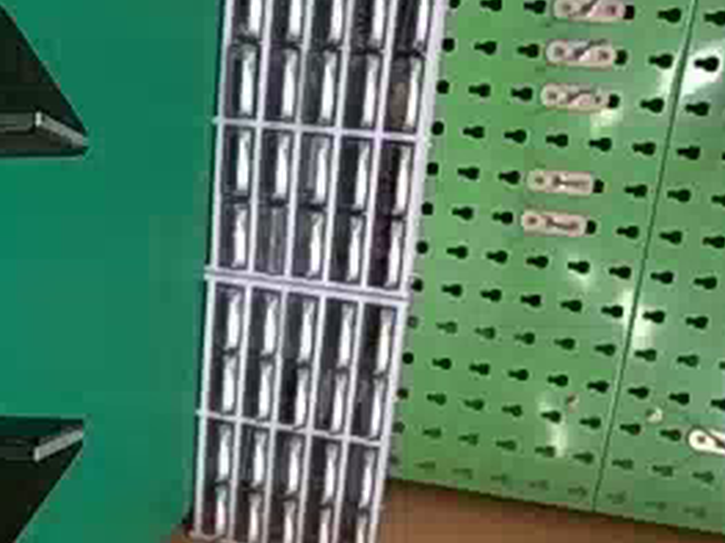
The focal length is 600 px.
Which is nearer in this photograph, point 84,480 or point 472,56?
point 84,480

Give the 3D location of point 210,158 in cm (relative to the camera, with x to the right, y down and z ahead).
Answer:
(-16.3, -12.1, 63.5)

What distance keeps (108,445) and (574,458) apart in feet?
1.910

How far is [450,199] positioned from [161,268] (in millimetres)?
373

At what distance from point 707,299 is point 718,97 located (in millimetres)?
236

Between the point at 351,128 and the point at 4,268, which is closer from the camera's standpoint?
the point at 4,268

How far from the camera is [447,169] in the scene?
2.474 ft

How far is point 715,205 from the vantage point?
0.716 metres

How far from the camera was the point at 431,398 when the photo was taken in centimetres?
82.6

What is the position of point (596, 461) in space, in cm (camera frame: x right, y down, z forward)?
(30.7, 25.0, 78.5)

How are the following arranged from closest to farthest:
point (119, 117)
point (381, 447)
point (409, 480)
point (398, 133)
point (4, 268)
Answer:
point (4, 268), point (119, 117), point (398, 133), point (381, 447), point (409, 480)

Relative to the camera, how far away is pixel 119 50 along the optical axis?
0.452 m

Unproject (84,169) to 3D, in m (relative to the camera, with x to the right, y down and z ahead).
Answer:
(-0.204, -0.075, 0.429)

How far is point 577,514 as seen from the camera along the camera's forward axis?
86.2 centimetres

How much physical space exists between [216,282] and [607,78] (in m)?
0.512

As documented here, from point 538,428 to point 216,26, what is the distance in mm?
624

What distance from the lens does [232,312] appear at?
65.7cm

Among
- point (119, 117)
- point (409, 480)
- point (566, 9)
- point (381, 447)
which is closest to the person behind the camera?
point (119, 117)

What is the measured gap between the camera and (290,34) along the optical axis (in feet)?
1.960

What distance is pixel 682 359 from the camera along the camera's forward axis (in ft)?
2.508

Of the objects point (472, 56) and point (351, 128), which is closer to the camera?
point (351, 128)

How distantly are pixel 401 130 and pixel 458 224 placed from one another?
0.644 ft

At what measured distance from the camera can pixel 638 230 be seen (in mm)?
741
